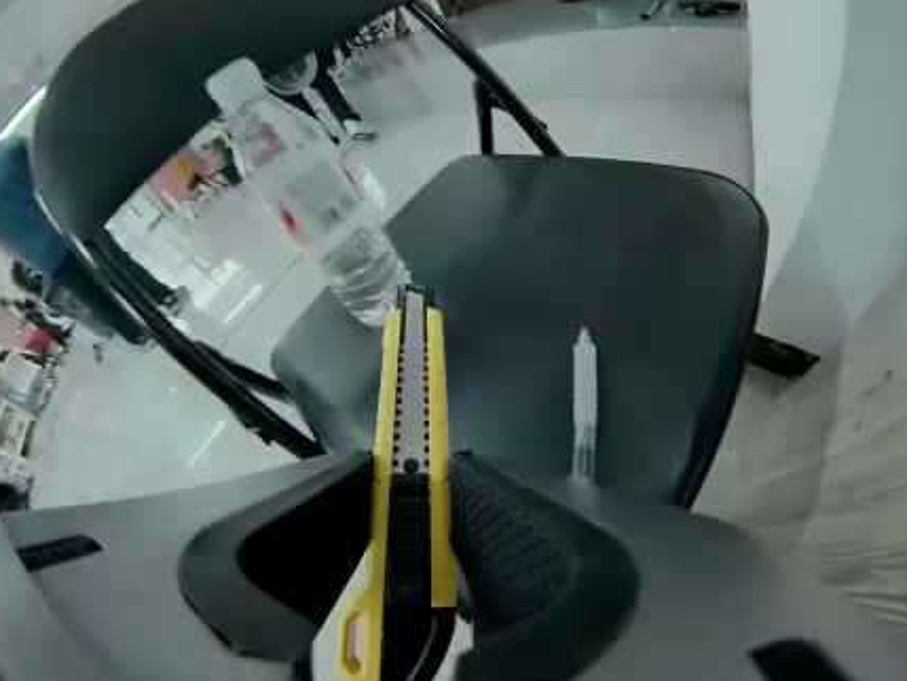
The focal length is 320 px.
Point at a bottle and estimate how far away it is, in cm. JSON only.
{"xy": [290, 163], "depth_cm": 18.7}
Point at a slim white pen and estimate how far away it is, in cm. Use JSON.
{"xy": [586, 354], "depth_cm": 17.9}
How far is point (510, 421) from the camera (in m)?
0.20
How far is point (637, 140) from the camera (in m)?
0.92
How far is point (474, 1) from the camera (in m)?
2.67
